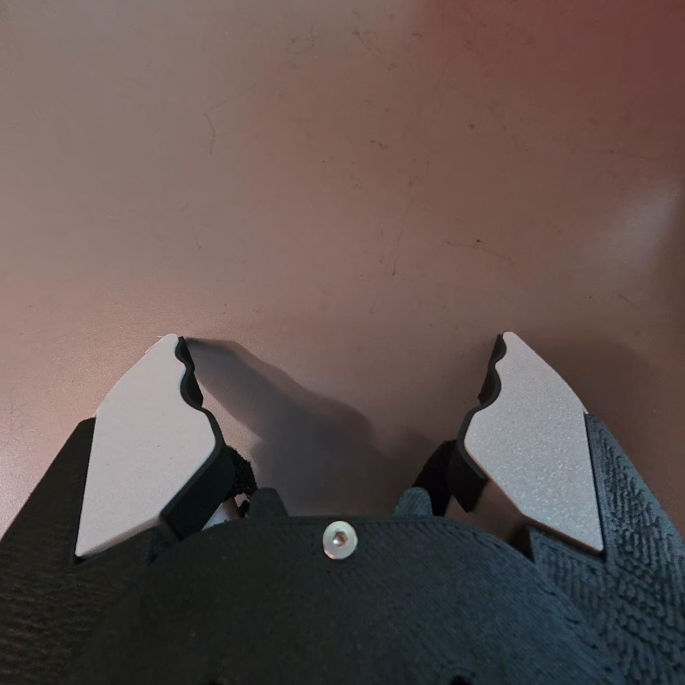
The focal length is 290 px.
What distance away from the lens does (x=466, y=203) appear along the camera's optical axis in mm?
146

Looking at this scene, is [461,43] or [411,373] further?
[461,43]

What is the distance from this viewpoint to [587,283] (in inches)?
5.43

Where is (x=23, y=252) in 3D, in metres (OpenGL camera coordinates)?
(-0.157, 0.045, -0.142)

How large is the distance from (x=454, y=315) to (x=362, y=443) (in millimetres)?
73

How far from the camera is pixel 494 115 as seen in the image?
15.5cm

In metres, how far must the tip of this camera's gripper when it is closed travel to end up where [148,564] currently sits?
0.11

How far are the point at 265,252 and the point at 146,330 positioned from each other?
0.220 feet

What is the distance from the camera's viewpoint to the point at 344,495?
12.2 cm

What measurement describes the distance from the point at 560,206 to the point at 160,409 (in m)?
0.19

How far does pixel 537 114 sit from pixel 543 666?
0.22 metres

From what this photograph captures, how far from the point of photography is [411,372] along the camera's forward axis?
13.1 centimetres

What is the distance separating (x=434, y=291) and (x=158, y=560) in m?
0.13

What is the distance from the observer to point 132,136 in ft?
0.50

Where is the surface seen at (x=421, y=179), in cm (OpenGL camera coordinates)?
(4.1, 8.4, -14.8)

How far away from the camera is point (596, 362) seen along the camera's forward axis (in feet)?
0.43

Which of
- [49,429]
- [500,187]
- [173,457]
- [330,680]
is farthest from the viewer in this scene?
[500,187]

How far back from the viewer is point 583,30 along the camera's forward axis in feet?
0.54

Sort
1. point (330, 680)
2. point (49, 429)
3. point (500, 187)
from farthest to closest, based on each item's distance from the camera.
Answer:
point (500, 187) → point (49, 429) → point (330, 680)

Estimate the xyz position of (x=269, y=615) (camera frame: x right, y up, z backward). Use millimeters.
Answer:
(-10, -39, -41)

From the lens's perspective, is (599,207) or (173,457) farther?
(599,207)

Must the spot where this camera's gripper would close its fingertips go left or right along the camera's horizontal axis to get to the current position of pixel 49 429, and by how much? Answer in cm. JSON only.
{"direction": "left", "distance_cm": 12.9}

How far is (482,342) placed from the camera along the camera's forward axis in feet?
0.44

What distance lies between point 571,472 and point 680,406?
0.387 feet

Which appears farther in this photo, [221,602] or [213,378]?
[213,378]

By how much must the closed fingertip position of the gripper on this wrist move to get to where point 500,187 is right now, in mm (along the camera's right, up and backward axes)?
(82, 70, -4)

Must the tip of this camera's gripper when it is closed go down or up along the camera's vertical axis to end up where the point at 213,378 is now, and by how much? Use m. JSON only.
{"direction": "down", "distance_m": 0.026}
